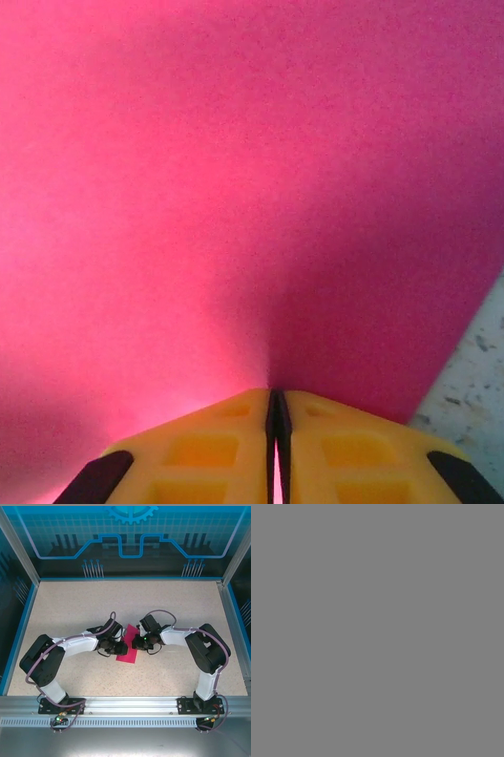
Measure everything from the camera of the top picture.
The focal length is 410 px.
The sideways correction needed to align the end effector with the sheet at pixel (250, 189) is 5 mm left.
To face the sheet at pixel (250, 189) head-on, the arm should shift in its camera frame up.
